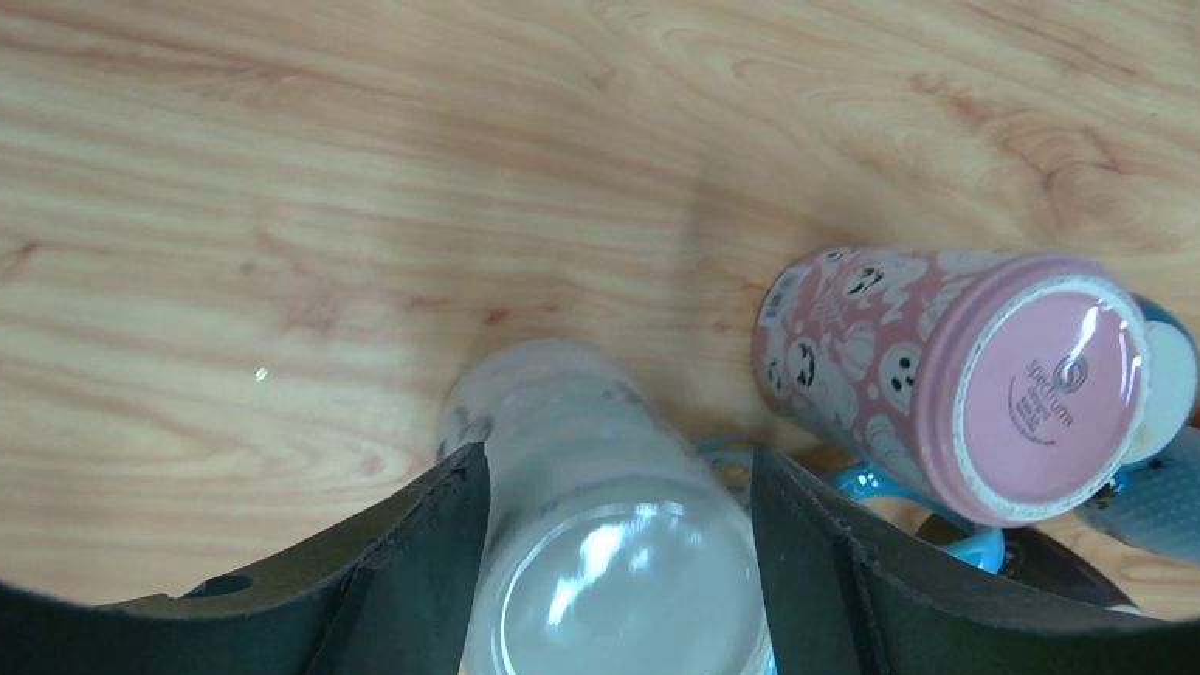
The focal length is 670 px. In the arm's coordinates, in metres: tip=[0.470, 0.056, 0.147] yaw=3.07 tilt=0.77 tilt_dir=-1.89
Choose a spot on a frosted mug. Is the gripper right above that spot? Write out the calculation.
Frosted mug: pixel (599, 576)
Where the gripper would land: (614, 453)
Offset right in the image ≈ -0.005 m
Offset up in the image ≈ -0.023 m
Image right, in the arm's axes = (cos(yaw), sin(yaw)) = (cos(3.07), sin(3.07)) = (-0.997, 0.072)
Image up, in the arm's axes = (-sin(yaw), cos(yaw)) = (-0.072, -0.997)
Move = offset right · image right + offset up · image up = -0.005 · (-0.997, 0.072) + (-0.023) · (-0.072, -0.997) = (0.007, 0.023) m
Goal = tip + move = (0.470, 0.056) + (0.007, 0.023) = (0.477, 0.079) m
Distance to move = √(0.007² + 0.023²) = 0.024 m
Lined up (within 0.02 m)? 0.024 ≥ 0.02, so no
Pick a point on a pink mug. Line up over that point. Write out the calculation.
Pink mug: pixel (948, 380)
Where the gripper would land: (614, 453)
Offset right in the image ≈ 0.100 m
Offset up in the image ≈ 0.012 m
Image right, in the arm's axes = (cos(yaw), sin(yaw)) = (cos(3.07), sin(3.07)) = (-0.997, 0.072)
Image up, in the arm's axes = (-sin(yaw), cos(yaw)) = (-0.072, -0.997)
Move = offset right · image right + offset up · image up = 0.100 · (-0.997, 0.072) + 0.012 · (-0.072, -0.997) = (-0.101, -0.005) m
Goal = tip + move = (0.470, 0.056) + (-0.101, -0.005) = (0.369, 0.051) m
Distance to move = √((-0.101)² + (-0.005)²) = 0.101 m
Already lined up (within 0.02 m)? 0.101 ≥ 0.02, so no
